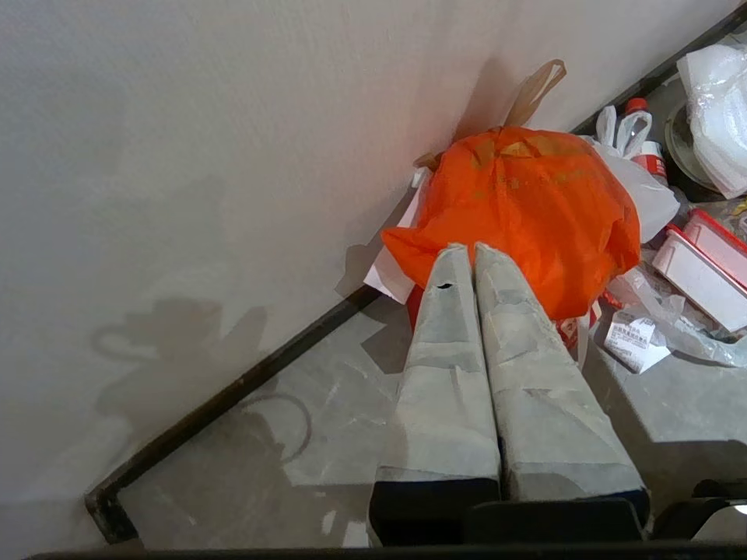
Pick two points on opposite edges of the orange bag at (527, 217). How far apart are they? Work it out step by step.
Real size ≈ 19.8 cm
Endpoints: (460, 140), (597, 296)
Size in the image = √((597 − 460)² + (296 − 140)²) = 208 px
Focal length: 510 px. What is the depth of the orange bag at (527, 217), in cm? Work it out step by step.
Depth = focal length × real size / size in the image = 510 × 19.8 / 208 = 48.5 cm
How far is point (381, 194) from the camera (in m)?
0.53
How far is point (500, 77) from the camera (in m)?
0.51
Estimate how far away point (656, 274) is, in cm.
70.8
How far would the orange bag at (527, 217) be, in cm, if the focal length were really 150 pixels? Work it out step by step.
Depth = focal length × real size / size in the image = 150 × 19.8 / 208 = 14.3 cm
